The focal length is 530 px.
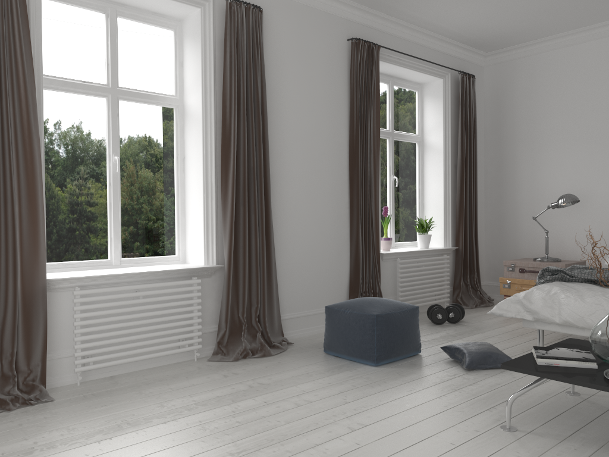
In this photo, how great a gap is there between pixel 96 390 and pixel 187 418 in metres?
0.80

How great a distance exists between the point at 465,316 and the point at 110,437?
3903 mm

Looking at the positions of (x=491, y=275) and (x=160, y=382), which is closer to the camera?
(x=160, y=382)

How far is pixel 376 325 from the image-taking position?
3620 mm

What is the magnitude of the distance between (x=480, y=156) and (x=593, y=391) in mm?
3950

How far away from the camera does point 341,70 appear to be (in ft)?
16.1

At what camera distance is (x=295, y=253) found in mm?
4556

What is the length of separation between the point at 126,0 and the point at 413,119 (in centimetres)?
354

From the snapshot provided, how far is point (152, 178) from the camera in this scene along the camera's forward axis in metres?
4.06

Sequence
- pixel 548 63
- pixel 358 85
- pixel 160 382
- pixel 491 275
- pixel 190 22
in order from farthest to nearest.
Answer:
pixel 491 275
pixel 548 63
pixel 358 85
pixel 190 22
pixel 160 382

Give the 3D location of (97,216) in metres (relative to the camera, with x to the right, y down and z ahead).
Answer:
(-1.49, -0.09, 3.78)

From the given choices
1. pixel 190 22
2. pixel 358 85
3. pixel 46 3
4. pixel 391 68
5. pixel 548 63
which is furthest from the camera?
pixel 548 63

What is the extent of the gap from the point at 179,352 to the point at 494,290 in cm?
427

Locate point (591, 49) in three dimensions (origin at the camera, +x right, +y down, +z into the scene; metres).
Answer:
(3.06, -1.91, 5.63)

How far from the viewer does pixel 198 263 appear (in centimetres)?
405

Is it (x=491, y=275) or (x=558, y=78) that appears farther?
(x=491, y=275)

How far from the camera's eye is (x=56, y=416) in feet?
9.05

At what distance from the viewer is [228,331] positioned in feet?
13.0

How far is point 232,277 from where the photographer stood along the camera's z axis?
402 cm

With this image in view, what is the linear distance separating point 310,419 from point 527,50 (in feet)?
17.2

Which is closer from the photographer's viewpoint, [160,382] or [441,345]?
[160,382]

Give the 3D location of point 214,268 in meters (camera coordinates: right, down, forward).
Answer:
(-0.67, 0.30, 3.94)

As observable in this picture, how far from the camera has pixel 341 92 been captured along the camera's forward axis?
4.91 meters
